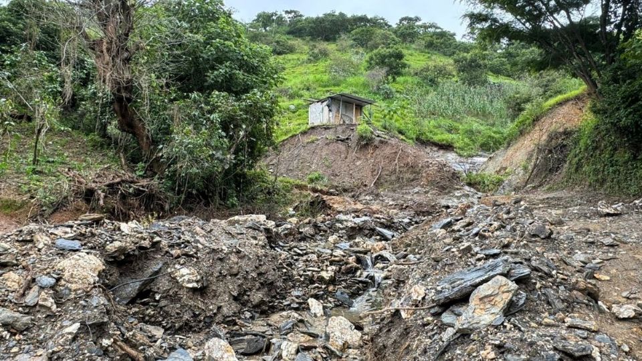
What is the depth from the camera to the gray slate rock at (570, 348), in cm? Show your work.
Edges: (552, 346), (592, 350)
Physical size across the view ~ 29.2 cm
Apparent size = sqrt((592 - 552)**2 + (350 - 346)**2) = 40 px
Focal length ~ 390 px
Distance = focal length * physical size / apparent size = 390 * 29.2 / 40 = 284.7 cm
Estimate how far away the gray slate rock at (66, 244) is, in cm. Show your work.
Edges: (54, 243), (82, 246)
Physical size across the view ~ 30.7 cm
Apparent size = sqrt((82 - 54)**2 + (246 - 243)**2) = 28 px
Distance = focal length * physical size / apparent size = 390 * 30.7 / 28 = 427.6 cm
